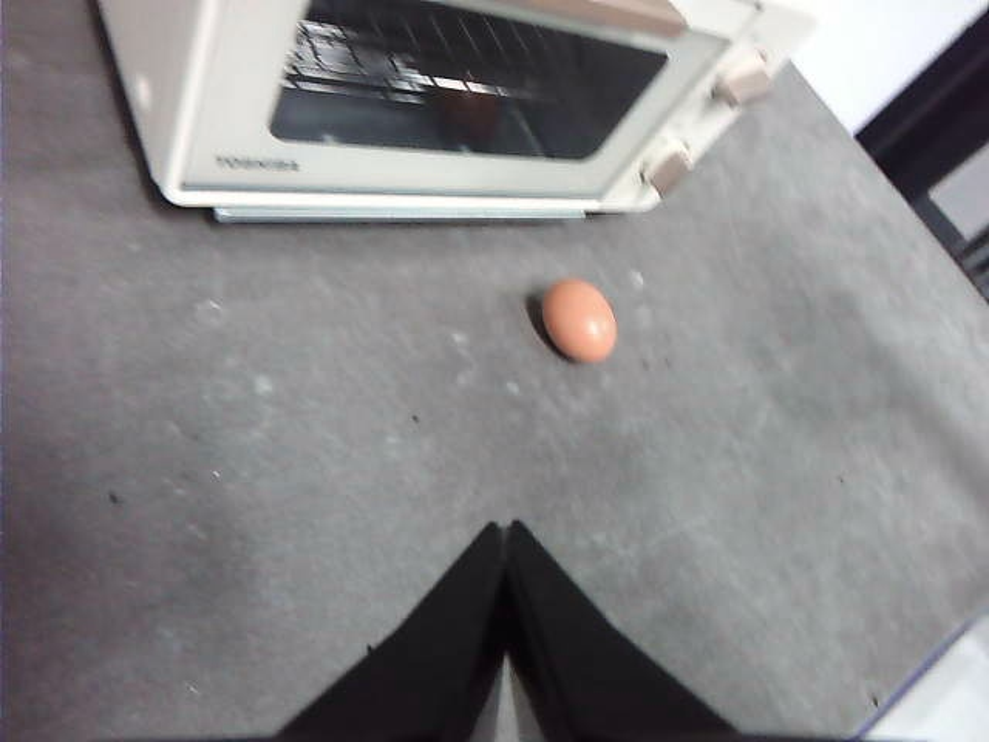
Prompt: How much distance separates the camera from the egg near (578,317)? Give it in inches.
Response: ~17.7 in.

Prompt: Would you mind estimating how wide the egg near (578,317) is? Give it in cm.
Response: ~4.9 cm.

